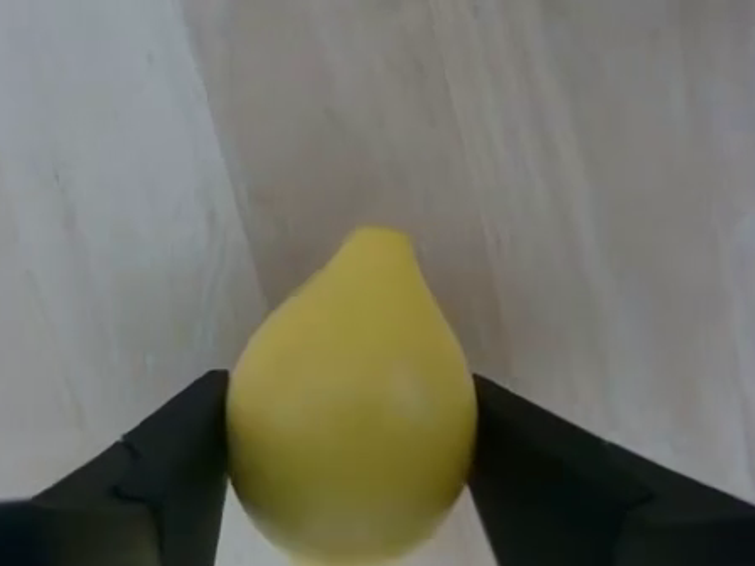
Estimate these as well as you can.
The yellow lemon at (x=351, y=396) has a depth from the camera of 80 mm.
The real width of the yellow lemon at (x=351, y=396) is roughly 43 mm.
